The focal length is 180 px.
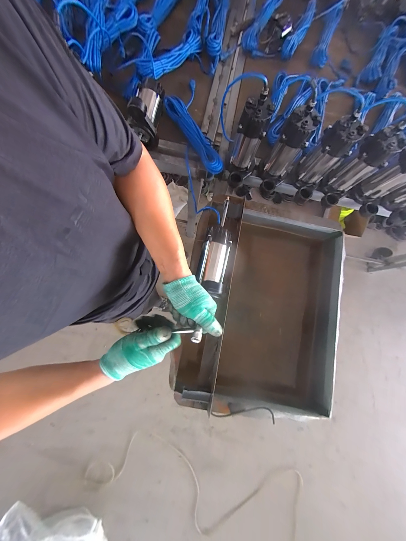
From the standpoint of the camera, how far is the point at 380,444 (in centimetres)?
122.8

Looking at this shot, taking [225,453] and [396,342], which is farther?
[396,342]

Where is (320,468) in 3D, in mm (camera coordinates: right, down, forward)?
(775, 1306, 1154)

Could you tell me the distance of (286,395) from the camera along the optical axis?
0.676 m

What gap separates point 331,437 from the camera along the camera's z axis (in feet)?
4.039

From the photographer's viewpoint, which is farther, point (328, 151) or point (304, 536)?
point (304, 536)

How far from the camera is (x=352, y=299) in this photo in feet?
4.814

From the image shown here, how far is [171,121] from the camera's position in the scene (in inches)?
28.02

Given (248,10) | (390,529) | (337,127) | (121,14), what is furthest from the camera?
(390,529)

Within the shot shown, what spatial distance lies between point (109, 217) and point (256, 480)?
1.759m

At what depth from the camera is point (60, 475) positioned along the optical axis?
45.74 inches

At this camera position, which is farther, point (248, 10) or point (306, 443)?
point (306, 443)

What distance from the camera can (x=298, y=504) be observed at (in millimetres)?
1239

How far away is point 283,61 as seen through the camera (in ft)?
2.668

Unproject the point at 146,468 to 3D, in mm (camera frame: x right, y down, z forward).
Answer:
(-374, 1316, 1163)

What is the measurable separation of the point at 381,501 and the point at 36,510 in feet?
7.265

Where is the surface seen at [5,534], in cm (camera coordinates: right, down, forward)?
(-112.7, 150.6, 100.0)

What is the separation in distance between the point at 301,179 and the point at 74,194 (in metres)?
0.771

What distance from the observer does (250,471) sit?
1163 millimetres

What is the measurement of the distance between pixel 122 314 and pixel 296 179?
2.647 feet

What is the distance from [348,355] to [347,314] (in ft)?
1.048

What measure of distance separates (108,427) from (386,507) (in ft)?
6.219

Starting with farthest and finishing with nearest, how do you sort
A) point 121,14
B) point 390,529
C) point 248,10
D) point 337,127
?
point 390,529, point 248,10, point 121,14, point 337,127
